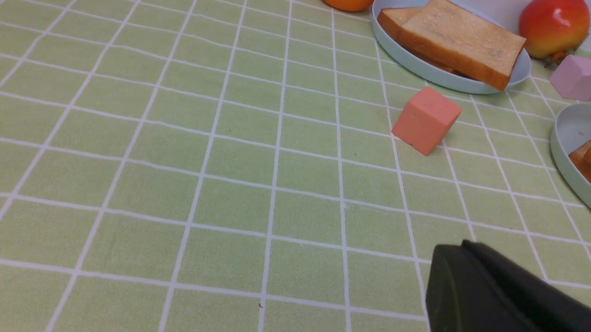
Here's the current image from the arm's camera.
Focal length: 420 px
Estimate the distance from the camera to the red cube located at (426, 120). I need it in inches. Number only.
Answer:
12.4
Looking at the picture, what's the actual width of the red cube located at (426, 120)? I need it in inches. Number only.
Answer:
1.5
